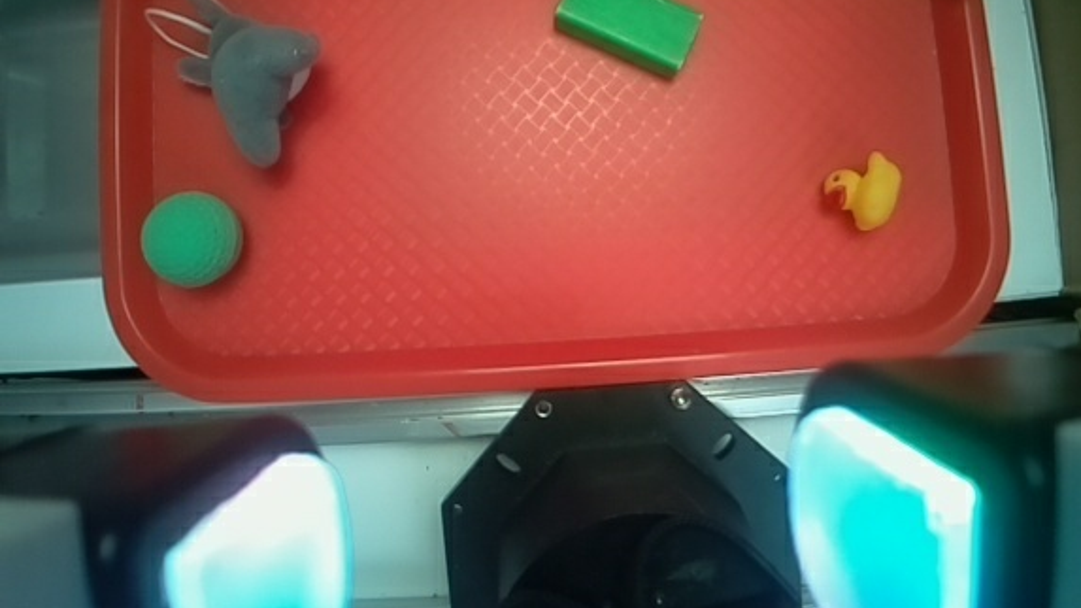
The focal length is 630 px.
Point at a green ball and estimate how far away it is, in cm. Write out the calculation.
Position in the image: (193, 238)
Endpoints: (142, 240), (242, 240)
Size in the image = 242 - 142 = 100 px
Actual size: about 3.9 cm
Depth = focal length * actual size / size in the image = 630 * 3.9 / 100 = 24.6 cm
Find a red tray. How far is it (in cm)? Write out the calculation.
Position in the image: (566, 357)
Endpoints: (102, 86), (991, 86)
Size in the image = 991 - 102 = 889 px
Actual size: about 40.4 cm
Depth = focal length * actual size / size in the image = 630 * 40.4 / 889 = 28.6 cm
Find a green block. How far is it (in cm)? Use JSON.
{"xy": [629, 17], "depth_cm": 27.3}
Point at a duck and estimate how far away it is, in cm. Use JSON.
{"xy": [864, 191], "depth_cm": 26.2}
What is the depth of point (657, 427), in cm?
26.0
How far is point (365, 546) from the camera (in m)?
0.273
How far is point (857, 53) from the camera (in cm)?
28.8
